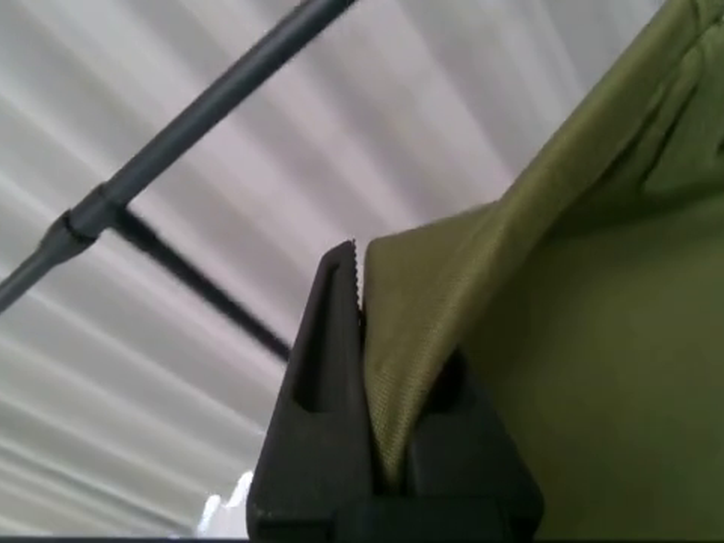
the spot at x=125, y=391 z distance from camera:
1.274 m
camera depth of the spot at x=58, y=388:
1.209 m
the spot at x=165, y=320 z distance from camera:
1.192 m
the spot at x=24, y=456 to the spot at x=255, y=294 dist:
0.842 m
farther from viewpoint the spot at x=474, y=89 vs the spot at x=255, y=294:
the spot at x=255, y=294
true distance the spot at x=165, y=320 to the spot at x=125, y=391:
0.262 m
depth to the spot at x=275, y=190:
1.071 m
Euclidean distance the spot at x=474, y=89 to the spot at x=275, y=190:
0.467 m
